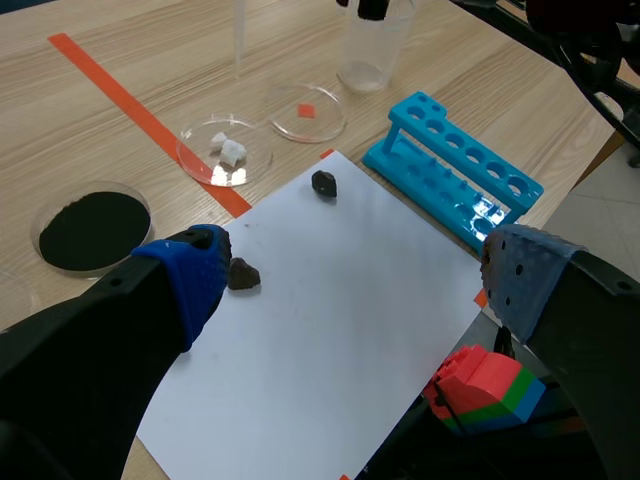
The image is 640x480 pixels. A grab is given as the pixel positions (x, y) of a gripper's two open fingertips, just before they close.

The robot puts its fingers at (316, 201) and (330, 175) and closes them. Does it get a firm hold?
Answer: Yes

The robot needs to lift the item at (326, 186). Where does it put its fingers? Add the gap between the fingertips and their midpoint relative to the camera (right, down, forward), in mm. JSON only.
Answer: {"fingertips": [[311, 204], [336, 173]], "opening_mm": 50, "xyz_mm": [1, -58, 386]}

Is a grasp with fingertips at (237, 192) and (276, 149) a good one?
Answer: No

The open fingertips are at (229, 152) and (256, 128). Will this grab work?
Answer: No

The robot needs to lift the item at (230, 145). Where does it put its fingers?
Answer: [[211, 165], [241, 141]]

